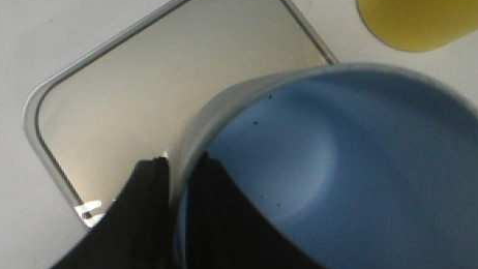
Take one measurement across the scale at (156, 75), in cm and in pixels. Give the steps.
True size: about 14.0 cm
Opposite edges: (47, 168), (292, 3)
Size in the image = sqrt((292 - 47)^2 + (168 - 3)^2) = 295 px
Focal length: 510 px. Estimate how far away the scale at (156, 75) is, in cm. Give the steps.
Depth = focal length * true size / size in the image = 510 * 14.0 / 295 = 24.2 cm
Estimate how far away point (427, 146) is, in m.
0.155
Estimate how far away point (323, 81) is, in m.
0.170
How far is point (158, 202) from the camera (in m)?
0.097
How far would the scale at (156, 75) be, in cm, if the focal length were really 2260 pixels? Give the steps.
Depth = focal length * true size / size in the image = 2260 * 14.0 / 295 = 107.3 cm
